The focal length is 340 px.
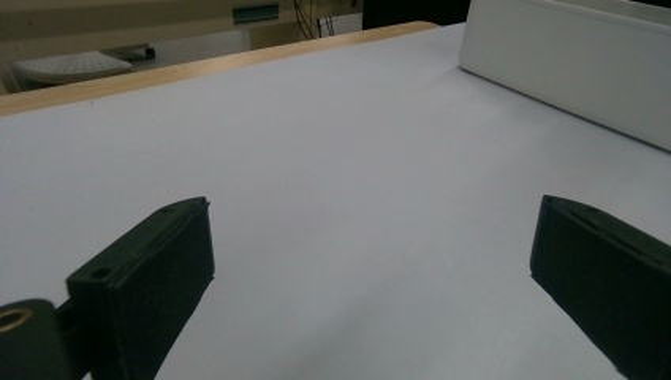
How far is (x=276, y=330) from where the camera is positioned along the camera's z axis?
0.159 meters

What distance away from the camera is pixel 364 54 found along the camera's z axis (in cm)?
44.9

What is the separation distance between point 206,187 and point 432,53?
1.245ft

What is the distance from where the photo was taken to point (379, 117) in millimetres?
321

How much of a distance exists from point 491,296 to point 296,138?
184 mm

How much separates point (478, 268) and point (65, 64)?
6.312ft

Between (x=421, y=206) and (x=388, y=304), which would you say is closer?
(x=388, y=304)

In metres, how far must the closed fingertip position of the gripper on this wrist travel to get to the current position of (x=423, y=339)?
0.085

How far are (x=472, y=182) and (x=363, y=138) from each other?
3.73 inches

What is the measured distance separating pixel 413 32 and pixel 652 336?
0.615 m

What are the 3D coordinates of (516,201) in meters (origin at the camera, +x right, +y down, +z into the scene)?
(0.128, 0.008, 0.243)

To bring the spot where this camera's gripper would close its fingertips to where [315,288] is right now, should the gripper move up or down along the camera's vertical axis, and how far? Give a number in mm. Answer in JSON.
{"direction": "down", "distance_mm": 44}

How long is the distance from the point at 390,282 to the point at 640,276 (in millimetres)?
127

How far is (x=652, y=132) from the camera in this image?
0.309 metres

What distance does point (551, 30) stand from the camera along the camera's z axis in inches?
13.19

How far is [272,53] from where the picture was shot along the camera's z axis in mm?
486

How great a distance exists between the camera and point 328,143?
0.927 ft

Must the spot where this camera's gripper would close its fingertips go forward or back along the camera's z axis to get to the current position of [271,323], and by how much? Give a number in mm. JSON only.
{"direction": "forward", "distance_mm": 48}

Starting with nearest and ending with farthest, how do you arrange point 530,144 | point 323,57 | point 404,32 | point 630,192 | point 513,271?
1. point 513,271
2. point 630,192
3. point 530,144
4. point 323,57
5. point 404,32

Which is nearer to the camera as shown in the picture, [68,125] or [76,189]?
[76,189]

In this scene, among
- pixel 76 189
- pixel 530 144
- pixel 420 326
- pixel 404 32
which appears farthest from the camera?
pixel 404 32

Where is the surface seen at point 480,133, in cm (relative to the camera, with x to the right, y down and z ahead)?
(13.1, -5.1, 31.2)

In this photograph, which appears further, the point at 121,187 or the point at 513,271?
the point at 121,187

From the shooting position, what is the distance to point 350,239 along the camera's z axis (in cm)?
20.5

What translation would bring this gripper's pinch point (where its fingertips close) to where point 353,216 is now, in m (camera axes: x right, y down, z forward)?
(0.002, 0.009, 0.107)

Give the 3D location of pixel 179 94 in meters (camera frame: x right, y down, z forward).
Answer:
(-0.151, -0.092, 0.329)

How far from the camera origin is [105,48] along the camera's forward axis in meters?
1.173
